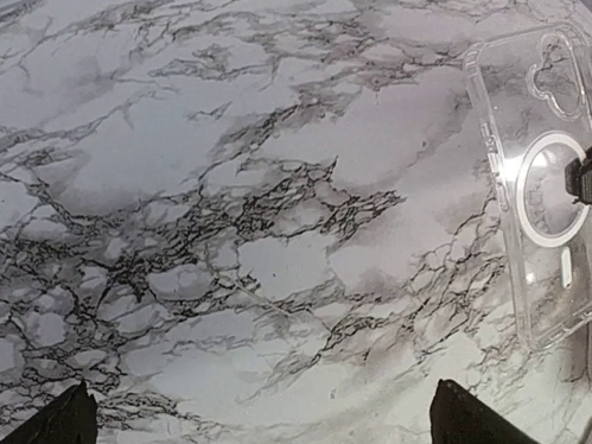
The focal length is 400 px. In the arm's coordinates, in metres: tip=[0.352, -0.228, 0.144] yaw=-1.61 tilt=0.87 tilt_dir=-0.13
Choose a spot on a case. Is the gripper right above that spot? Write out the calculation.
Case: pixel (527, 147)
Where the gripper would land: (240, 394)
Error right in the picture ≈ 0.119 m
Error up in the picture ≈ 0.092 m
Picture right, in the arm's axes = (cos(yaw), sin(yaw)) = (cos(-1.61), sin(-1.61)) = (-0.039, -0.999)
Picture up, in the arm's axes = (-sin(yaw), cos(yaw)) = (0.999, -0.039)
Move = error right · picture right + error up · picture up = 0.119 · (-0.039, -0.999) + 0.092 · (0.999, -0.039) = (0.087, -0.122) m
Goal = tip + move = (0.352, -0.228) + (0.087, -0.122) = (0.439, -0.350) m
Length of the move = √(0.087² + (-0.122)²) = 0.150 m
Lined up (within 0.02 m)? 0.150 ≥ 0.02, so no
